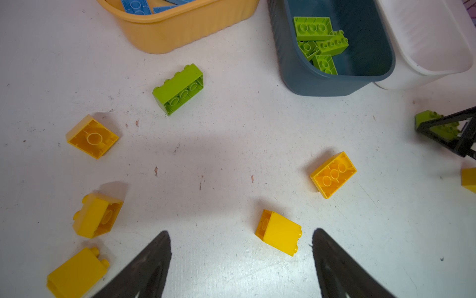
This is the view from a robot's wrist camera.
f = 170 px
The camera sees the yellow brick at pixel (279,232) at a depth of 0.19 meters.
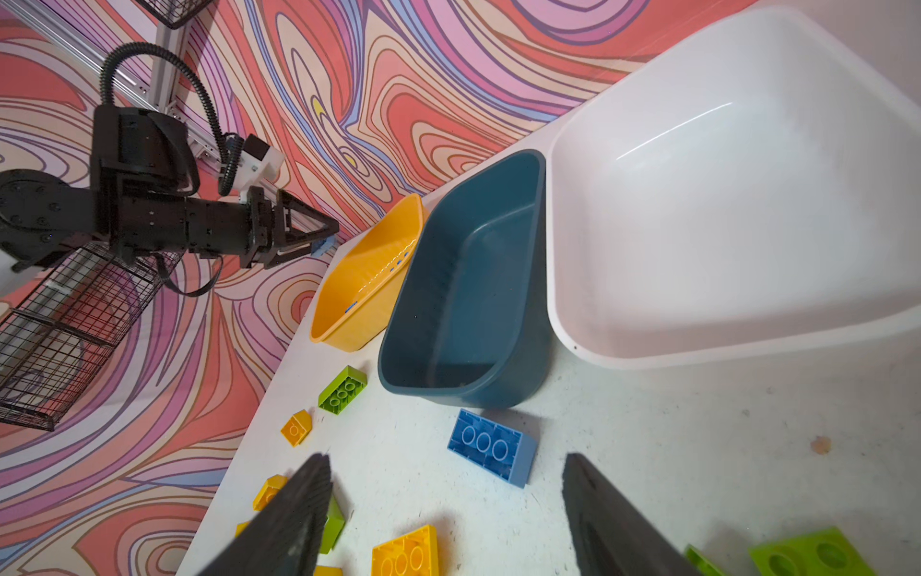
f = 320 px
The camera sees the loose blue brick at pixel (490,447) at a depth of 0.24 meters.
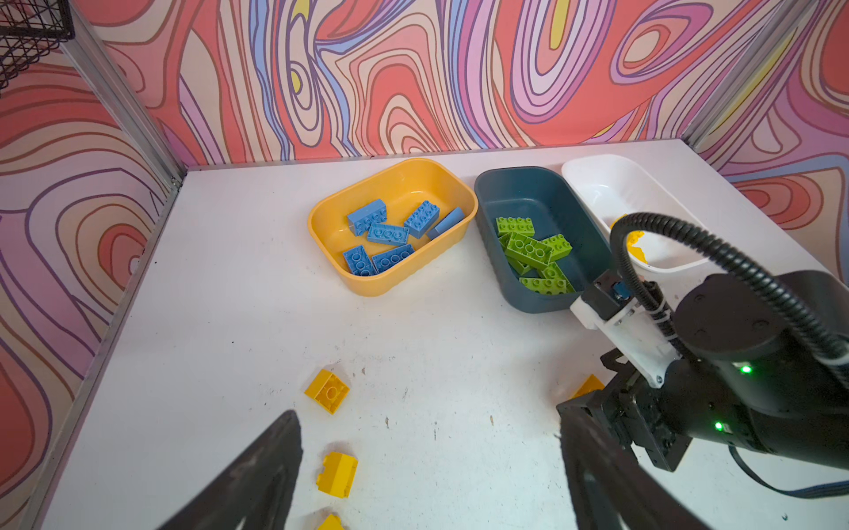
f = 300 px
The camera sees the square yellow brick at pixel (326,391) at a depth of 0.34 meters.
